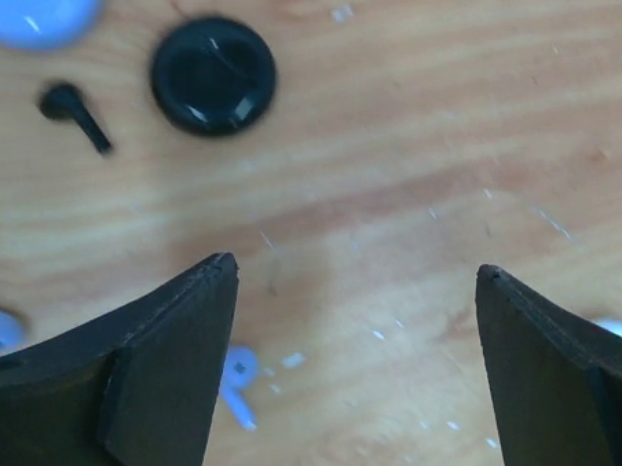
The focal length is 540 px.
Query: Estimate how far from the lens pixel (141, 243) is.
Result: ~8.6 in.
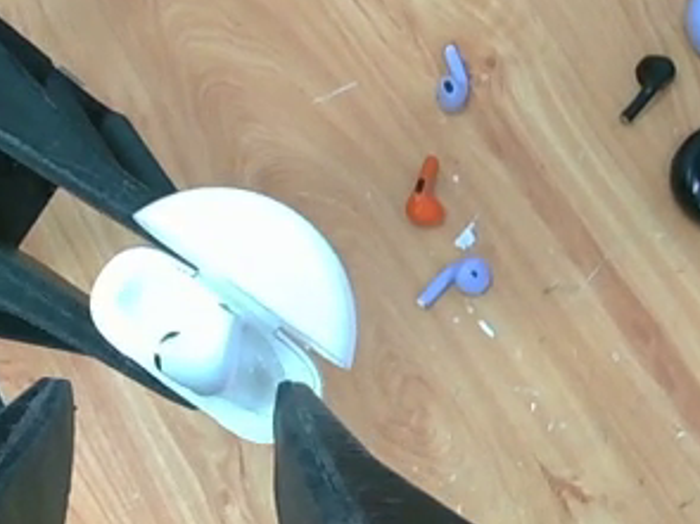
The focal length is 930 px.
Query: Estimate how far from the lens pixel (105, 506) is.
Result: ~16.1 in.
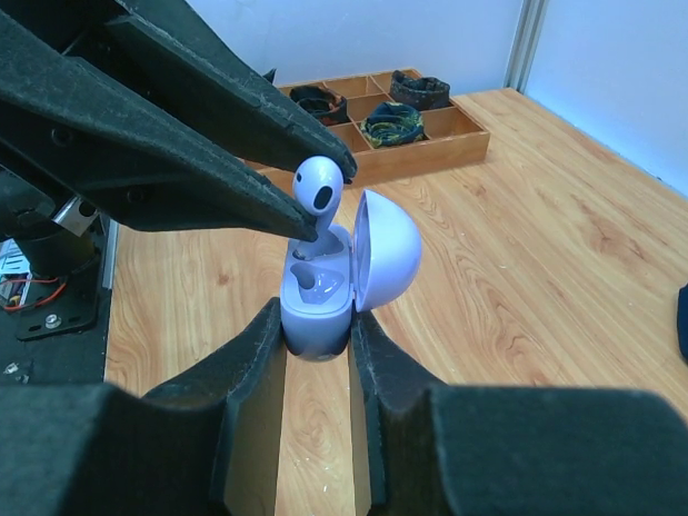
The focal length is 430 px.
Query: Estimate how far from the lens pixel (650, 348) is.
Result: ~15.6 in.
